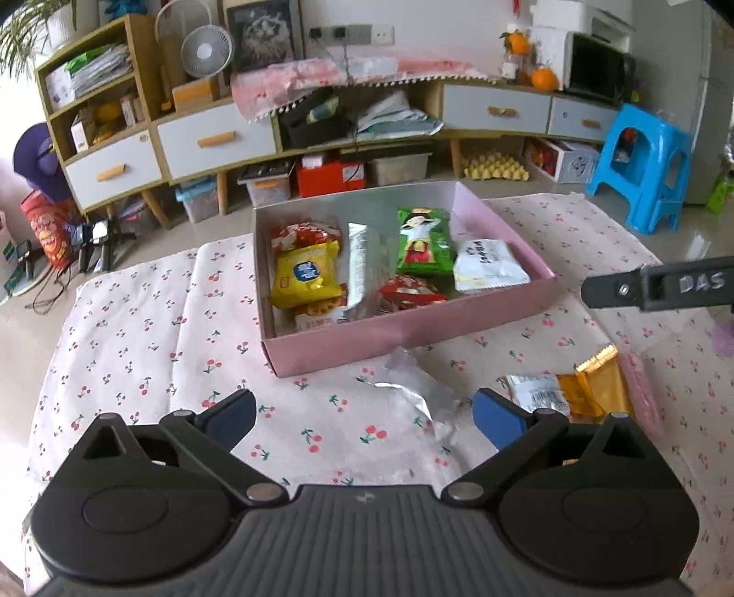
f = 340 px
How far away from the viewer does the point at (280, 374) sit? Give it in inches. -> 9.8in.
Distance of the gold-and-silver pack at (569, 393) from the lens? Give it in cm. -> 21.9cm.
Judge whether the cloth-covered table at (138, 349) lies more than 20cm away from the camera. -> Yes.
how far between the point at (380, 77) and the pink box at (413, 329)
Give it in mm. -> 945mm.
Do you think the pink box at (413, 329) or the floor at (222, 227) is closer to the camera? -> The pink box.
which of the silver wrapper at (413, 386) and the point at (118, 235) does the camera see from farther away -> The point at (118, 235).
